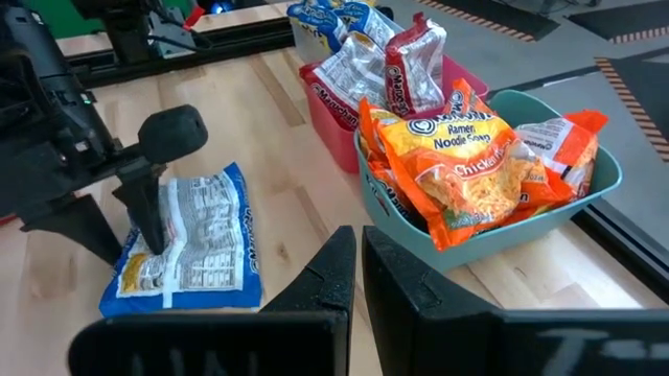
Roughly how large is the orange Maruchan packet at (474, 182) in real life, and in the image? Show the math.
Real span ≈ 9.5 cm
Edge pixels: (434, 117), (499, 223)
Span in the image = sqrt((499 - 434)^2 + (223 - 117)^2) = 124 px
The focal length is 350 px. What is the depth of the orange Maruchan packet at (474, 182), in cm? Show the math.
Distance from the camera = focal length * real span / span in the image = 350 * 9.5 / 124 = 26.8 cm
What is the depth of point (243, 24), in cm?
58.5
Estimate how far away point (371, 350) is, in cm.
26.1
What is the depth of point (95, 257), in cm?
30.7
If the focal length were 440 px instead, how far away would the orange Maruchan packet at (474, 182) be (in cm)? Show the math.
Distance from the camera = focal length * real span / span in the image = 440 * 9.5 / 124 = 33.7 cm
